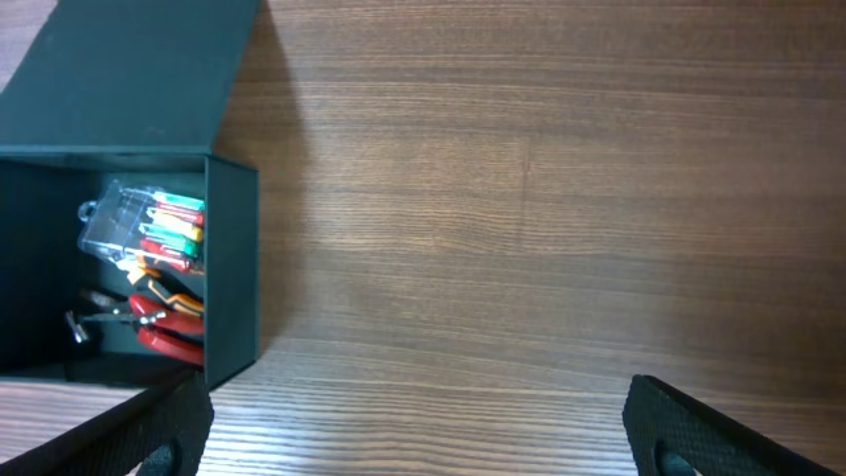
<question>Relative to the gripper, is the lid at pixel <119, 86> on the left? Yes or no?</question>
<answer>yes</answer>
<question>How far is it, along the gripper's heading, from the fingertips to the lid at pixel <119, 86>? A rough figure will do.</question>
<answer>Approximately 29 cm.</answer>
